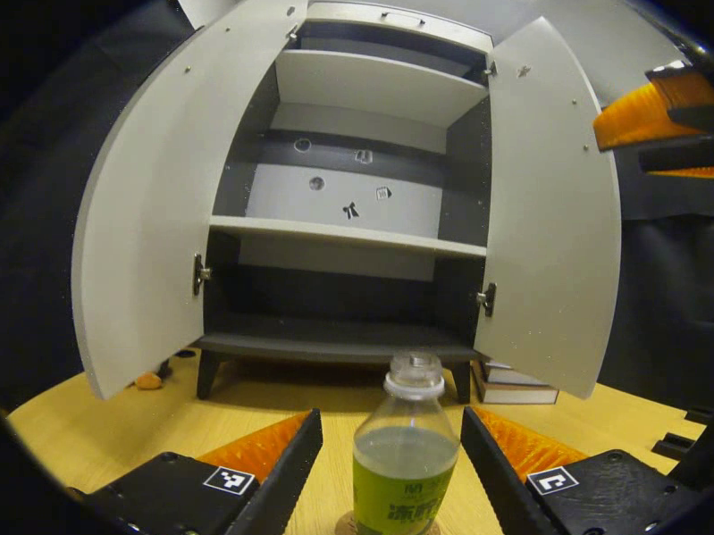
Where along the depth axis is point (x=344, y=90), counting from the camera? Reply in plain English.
Close to 57.8 cm.

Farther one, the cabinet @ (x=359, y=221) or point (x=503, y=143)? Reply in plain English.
The cabinet @ (x=359, y=221) is deeper.

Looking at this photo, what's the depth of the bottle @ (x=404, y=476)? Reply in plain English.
Its depth is about 9.8 cm.

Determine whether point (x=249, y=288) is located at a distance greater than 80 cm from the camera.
No.

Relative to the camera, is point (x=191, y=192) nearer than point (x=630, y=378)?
Yes.

